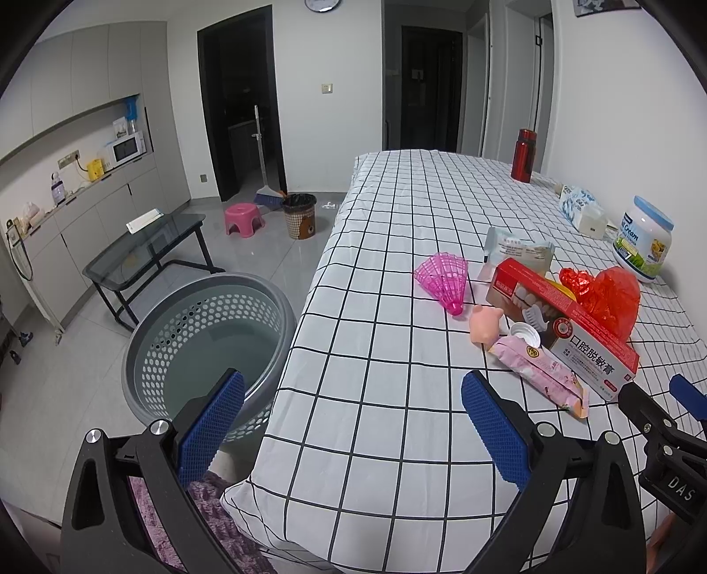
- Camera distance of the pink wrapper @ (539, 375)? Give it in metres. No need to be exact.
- 0.21 metres.
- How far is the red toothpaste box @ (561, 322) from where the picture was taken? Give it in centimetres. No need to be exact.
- 22 centimetres.
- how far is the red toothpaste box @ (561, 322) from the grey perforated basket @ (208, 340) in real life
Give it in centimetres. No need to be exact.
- 53 centimetres.
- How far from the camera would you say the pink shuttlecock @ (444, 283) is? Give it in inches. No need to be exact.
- 12 inches.
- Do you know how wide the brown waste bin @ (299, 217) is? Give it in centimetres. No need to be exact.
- 21 centimetres.
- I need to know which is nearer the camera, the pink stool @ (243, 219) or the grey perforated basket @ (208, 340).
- The grey perforated basket.
